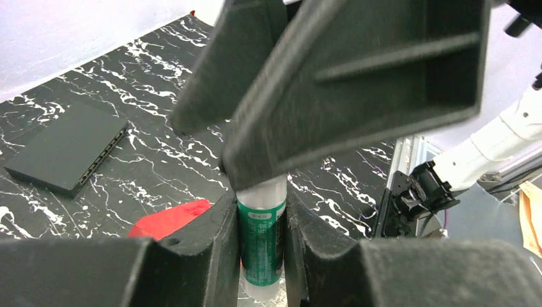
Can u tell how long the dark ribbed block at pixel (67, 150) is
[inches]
I'd guess 6.4 in.
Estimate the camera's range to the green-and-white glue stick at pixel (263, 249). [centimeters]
The camera is 11.3 cm from the green-and-white glue stick at pixel (263, 249).
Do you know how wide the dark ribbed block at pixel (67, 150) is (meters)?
Something like 0.109 m.
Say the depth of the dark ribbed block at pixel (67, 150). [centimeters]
I'd estimate 43.9 cm.
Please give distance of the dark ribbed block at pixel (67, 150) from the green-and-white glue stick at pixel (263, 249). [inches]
Around 18.0 in, point to point.
